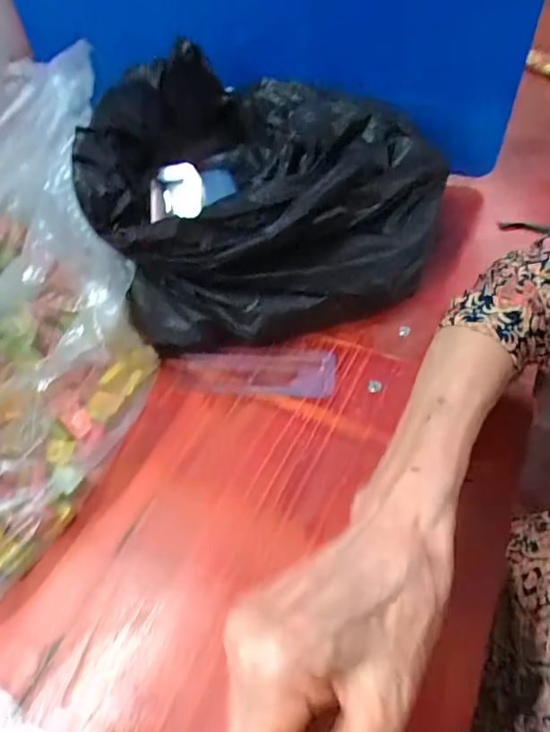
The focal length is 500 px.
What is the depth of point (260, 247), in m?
0.380
